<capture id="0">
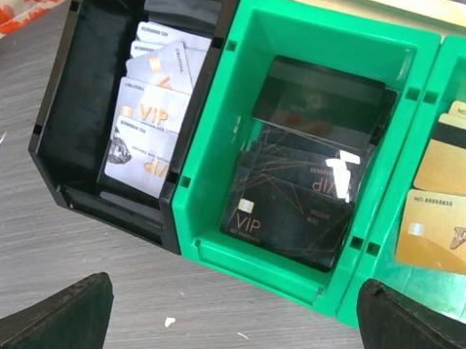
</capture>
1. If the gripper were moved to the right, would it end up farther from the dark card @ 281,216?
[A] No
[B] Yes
[A]
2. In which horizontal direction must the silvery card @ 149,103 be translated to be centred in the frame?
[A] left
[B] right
[B]
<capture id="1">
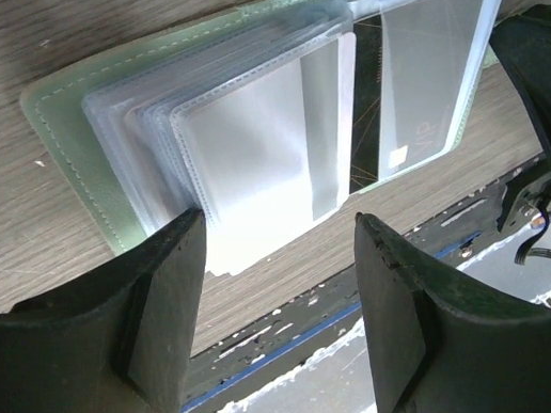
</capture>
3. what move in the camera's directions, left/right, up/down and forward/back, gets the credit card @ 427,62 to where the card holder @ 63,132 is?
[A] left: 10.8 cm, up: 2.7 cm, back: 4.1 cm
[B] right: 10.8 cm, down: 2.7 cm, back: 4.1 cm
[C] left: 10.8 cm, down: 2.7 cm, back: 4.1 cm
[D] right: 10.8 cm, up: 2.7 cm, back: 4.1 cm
[C]
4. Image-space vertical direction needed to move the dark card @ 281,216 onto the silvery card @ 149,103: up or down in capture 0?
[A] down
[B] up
[B]
